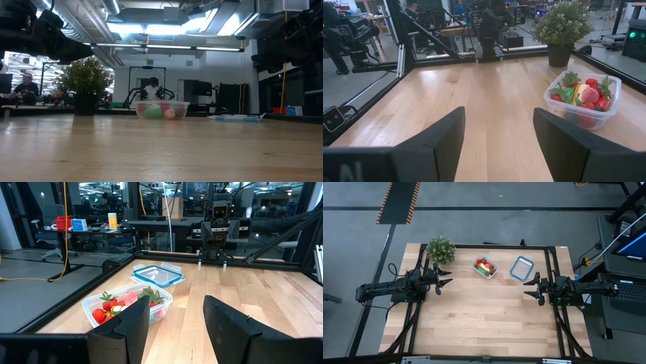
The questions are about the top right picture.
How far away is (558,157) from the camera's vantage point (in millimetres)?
77

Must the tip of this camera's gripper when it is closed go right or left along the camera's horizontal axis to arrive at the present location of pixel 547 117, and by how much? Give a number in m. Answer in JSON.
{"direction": "right", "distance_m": 0.023}

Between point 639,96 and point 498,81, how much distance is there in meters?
0.36

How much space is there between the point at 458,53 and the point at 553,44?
0.42 meters

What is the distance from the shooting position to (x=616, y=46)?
3.02 meters

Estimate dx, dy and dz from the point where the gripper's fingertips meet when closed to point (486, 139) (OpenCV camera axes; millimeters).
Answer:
(-6, 76, 209)

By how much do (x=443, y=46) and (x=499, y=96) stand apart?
406 mm

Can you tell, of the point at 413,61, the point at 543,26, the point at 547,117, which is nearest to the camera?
the point at 547,117

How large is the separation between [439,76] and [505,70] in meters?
0.26

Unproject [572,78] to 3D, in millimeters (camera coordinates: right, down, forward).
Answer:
(215, -29, 395)

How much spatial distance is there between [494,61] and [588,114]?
0.50m

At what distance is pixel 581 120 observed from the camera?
303 millimetres

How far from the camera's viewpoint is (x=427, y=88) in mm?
552

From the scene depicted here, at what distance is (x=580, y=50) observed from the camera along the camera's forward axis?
2.237 ft

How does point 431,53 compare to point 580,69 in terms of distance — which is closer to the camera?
point 580,69

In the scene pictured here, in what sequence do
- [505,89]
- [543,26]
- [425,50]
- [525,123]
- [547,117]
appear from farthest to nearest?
1. [425,50]
2. [543,26]
3. [505,89]
4. [525,123]
5. [547,117]

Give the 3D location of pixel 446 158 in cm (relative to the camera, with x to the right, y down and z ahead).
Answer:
(-1.6, 2.9, 6.9)

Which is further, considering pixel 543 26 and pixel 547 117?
pixel 543 26

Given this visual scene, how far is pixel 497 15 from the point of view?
544 millimetres

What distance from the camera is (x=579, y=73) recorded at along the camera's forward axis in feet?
1.40

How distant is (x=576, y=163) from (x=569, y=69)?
23.01 inches

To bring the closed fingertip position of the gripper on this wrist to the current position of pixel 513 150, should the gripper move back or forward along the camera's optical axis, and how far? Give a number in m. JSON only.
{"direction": "forward", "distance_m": 0.179}

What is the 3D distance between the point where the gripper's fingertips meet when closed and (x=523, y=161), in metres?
0.19

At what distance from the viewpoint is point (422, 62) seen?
77.4 cm

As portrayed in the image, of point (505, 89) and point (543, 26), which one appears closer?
point (505, 89)

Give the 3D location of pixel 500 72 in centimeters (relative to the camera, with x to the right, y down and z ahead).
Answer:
(6.1, -6.7, 61.0)

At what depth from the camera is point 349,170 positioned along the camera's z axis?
0.114 feet
